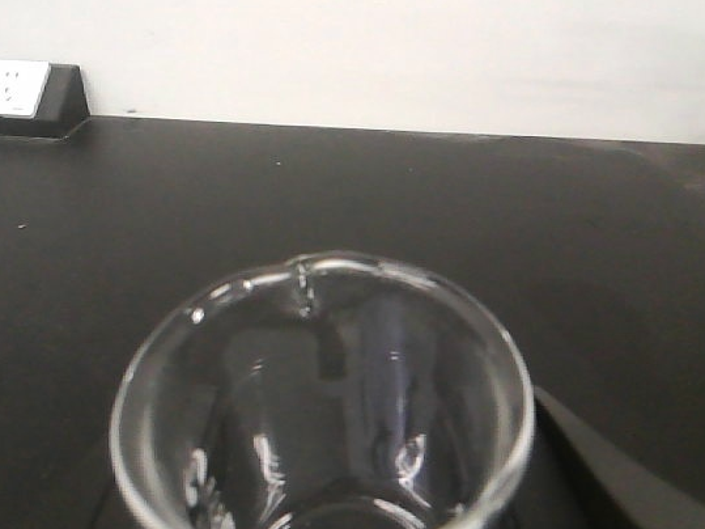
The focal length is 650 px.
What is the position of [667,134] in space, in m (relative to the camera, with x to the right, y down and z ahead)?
(0.403, -0.167, 0.843)

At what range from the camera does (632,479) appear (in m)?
0.09

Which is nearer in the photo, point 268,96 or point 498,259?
point 498,259

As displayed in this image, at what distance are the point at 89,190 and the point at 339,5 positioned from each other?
14.26 inches

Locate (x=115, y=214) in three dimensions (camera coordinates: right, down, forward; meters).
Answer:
(-0.236, -0.050, 0.643)

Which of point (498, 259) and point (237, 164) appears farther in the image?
point (237, 164)

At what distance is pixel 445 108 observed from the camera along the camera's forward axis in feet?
2.76

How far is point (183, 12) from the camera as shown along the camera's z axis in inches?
31.22

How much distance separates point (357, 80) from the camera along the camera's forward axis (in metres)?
0.83

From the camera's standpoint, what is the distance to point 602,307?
0.53m

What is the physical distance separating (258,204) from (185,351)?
0.57 meters

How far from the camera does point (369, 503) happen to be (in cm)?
12.5

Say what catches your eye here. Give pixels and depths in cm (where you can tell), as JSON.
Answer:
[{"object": "beaker", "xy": [323, 411]}, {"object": "benchtop", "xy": [80, 229], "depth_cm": 61.7}]

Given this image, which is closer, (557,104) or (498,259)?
(498,259)

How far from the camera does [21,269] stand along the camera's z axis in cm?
55.8

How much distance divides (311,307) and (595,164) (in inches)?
29.22

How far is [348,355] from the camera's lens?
12.1 cm

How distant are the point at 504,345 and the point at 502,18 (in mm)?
755
